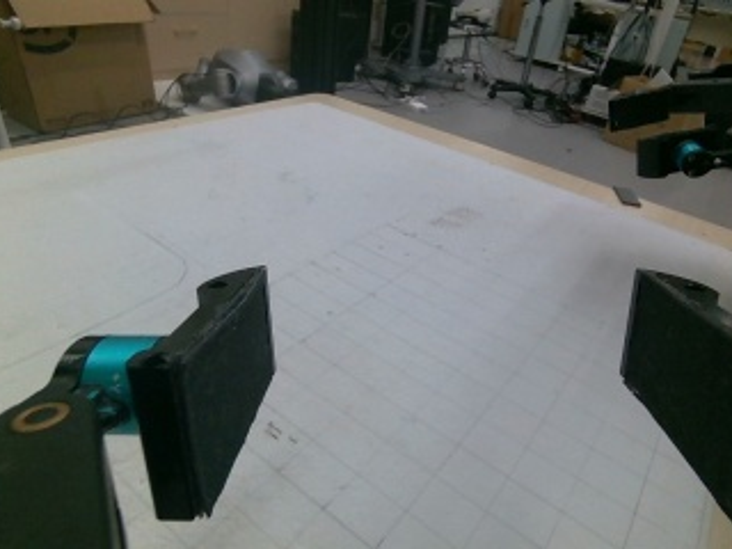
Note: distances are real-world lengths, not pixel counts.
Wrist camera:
Checking: how far is the point at (392, 456) from the point at (303, 504)? No need to be exact.
Answer: 0.04 meters
distance from the point at (534, 108) to the point at (17, 216)? No need to be exact.
Answer: 3.58 meters
what is distance between the point at (248, 191) and the point at (653, 323)
No need to be exact.
Answer: 0.35 meters
Estimate the camera's range to the point at (303, 504). No need to be exact.
Answer: 0.19 meters
Please report the distance between the lens and the point at (534, 108). No need to be exact.
Answer: 3.43 meters
Order the point at (465, 465) and the point at (17, 216) by distance to the camera: which is closest?
Answer: The point at (465, 465)
